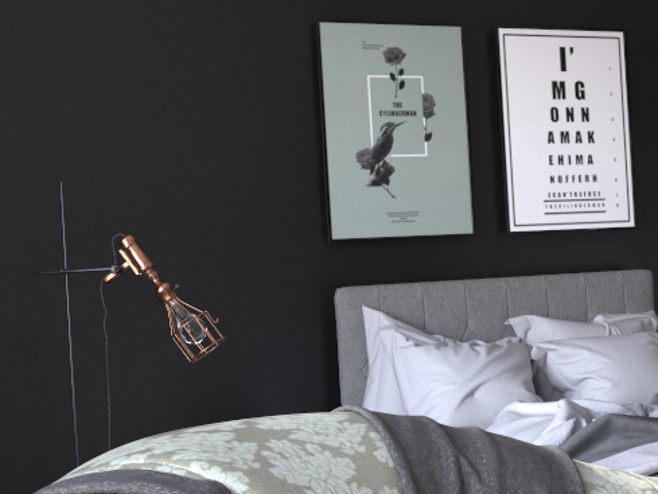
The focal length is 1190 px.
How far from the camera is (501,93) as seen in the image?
6109mm

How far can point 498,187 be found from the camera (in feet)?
20.1

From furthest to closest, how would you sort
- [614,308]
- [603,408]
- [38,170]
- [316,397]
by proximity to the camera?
[614,308] > [316,397] > [38,170] > [603,408]

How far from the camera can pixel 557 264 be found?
20.5 feet

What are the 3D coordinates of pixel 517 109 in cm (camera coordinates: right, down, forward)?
(98, -71, 614)

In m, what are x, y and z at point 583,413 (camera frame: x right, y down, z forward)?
(0.96, 0.63, 4.46)

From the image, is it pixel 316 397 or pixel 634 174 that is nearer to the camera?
pixel 316 397

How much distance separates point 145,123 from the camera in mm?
5557

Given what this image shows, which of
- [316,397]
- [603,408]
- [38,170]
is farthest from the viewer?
[316,397]

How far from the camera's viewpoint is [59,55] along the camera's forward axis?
17.9 feet

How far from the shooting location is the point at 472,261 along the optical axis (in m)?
6.07

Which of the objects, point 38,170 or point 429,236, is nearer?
point 38,170

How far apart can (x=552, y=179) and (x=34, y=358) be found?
274 centimetres

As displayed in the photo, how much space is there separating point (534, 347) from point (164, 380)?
1.74 meters

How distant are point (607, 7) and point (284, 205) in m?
2.14

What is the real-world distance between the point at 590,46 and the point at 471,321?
165 centimetres

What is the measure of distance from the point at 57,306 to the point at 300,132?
4.62ft

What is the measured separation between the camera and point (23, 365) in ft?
17.5

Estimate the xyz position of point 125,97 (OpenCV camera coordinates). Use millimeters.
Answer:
(-922, -679, 5535)

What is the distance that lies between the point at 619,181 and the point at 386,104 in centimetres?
138

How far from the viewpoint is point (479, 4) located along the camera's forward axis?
20.2 ft

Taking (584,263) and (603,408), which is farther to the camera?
(584,263)

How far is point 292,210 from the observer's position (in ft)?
18.9
